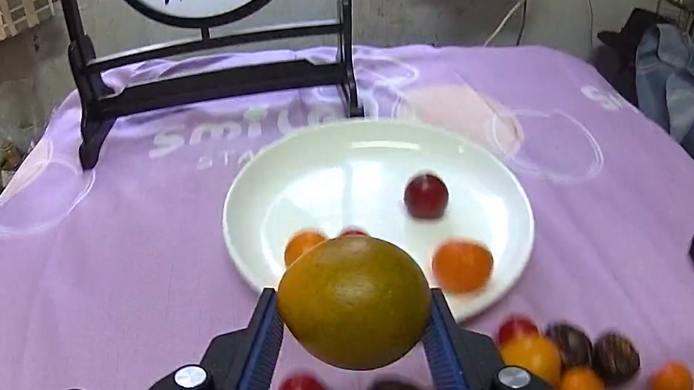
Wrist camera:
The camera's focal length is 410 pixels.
### Moving from the yellow-green fruit at pixel (354,297) to the dark wrinkled fruit at pixel (616,360), does the horizontal pixel coordinate increase?
A) yes
B) no
A

### If the yellow-green fruit at pixel (354,297) and the dark wrinkled fruit at pixel (616,360) swapped places, which way would the dark wrinkled fruit at pixel (616,360) have to move across the image, right or left?
A) left
B) right
A

### With only the camera's flash as light, would the dark wrinkled fruit at pixel (616,360) receive more flash light than the yellow-green fruit at pixel (354,297)?
A) no
B) yes
A

### Suppose a leash fixed at the camera lets a toy go as far as the dark wrinkled fruit at pixel (616,360) at most. Could the toy get to the yellow-green fruit at pixel (354,297)?
A) no
B) yes
B

